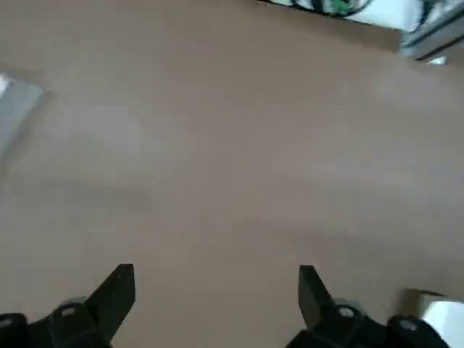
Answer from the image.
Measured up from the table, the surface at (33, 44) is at 0.0 in.
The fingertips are 12.2 in off the table.
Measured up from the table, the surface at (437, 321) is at 0.6 in.
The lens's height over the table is 18.2 in.
